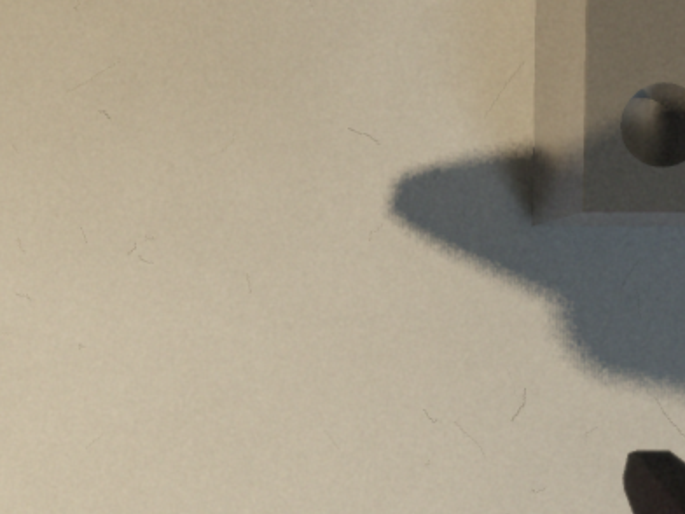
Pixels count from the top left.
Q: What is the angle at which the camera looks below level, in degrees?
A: 89°
